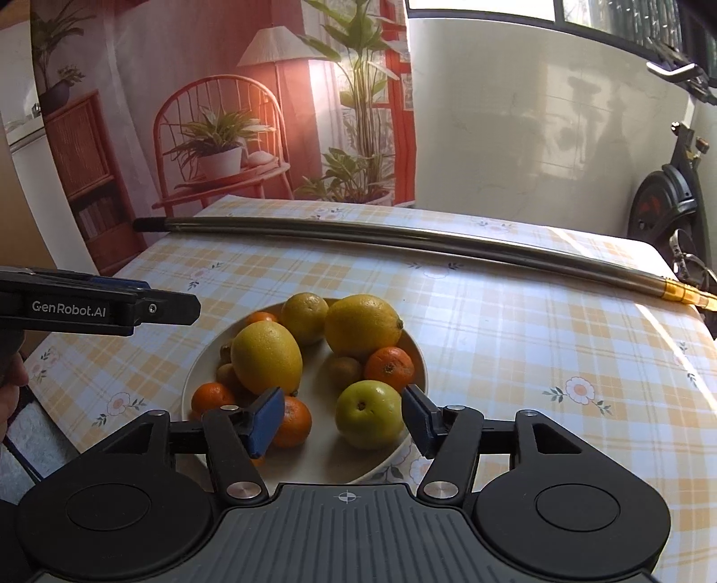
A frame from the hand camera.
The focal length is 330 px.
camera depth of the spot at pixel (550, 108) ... 0.98 meters
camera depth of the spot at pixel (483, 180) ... 1.30 meters
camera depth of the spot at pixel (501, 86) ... 1.01 meters
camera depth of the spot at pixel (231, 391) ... 0.26 meters
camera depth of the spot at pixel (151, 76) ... 0.67 meters
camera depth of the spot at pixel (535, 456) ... 0.06 meters
